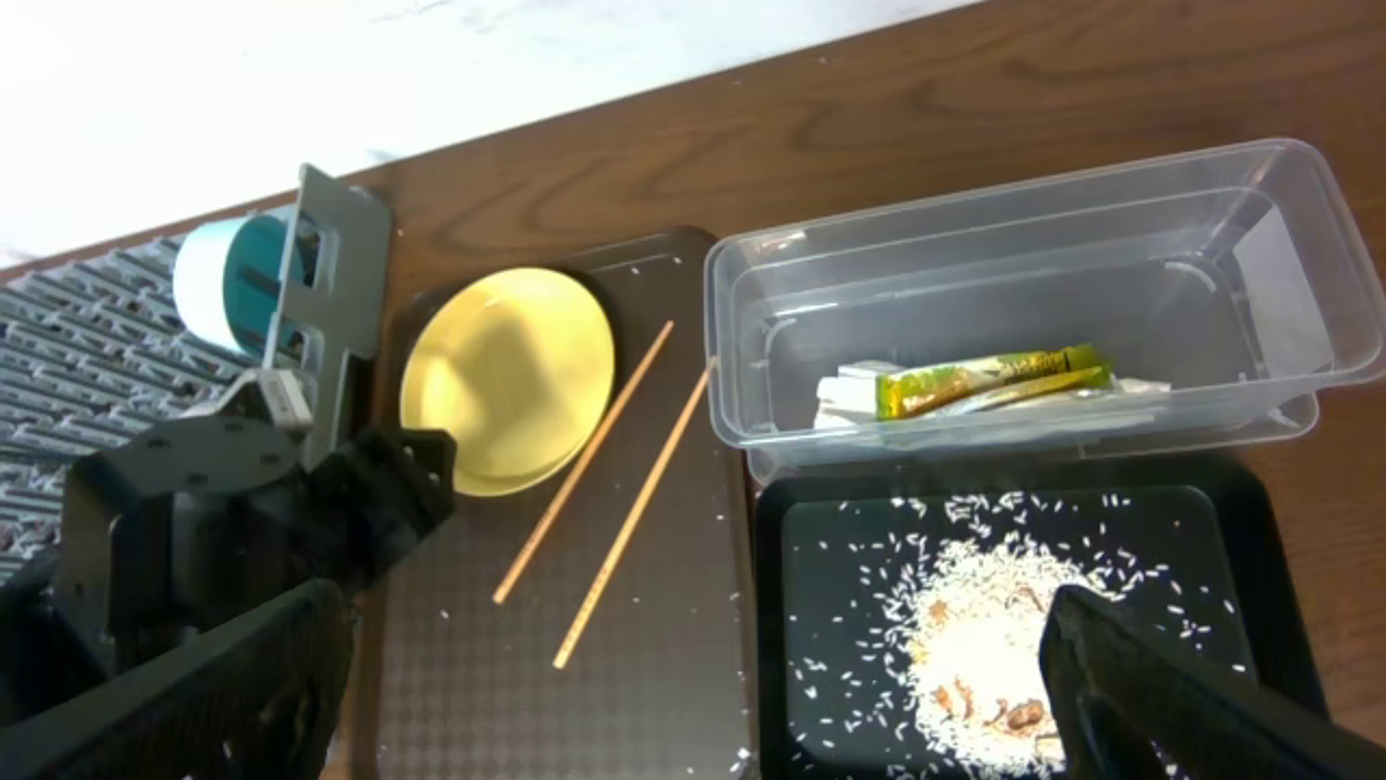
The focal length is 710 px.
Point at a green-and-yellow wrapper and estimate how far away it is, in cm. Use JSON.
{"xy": [925, 388], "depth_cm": 42.5}
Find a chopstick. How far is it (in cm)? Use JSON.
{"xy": [633, 382], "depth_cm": 52.8}
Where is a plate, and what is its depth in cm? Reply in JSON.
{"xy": [512, 358], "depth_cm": 56.9}
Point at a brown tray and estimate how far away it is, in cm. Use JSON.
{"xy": [468, 711], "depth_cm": 48.3}
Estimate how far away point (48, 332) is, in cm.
72.6
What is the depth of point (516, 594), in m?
0.501
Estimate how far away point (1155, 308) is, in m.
0.434
